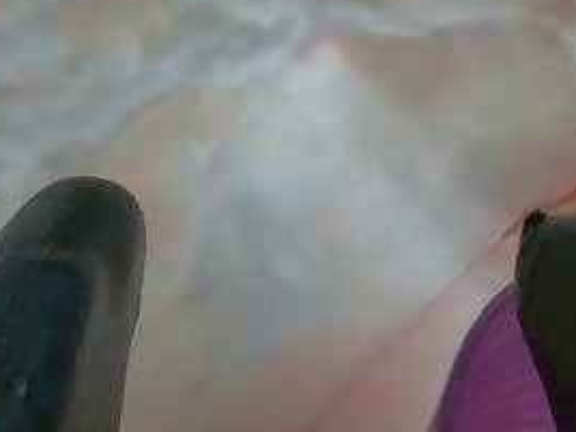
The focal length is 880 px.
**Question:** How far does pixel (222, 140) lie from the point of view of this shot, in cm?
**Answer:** roughly 23.9 cm

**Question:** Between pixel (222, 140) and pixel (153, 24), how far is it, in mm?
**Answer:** roughly 50 mm

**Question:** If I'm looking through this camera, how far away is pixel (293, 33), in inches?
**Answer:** roughly 10.6 in

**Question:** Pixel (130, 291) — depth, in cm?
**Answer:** roughly 9.8 cm

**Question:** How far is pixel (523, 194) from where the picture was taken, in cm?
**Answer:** roughly 24.4 cm

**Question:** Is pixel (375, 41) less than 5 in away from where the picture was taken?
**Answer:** no

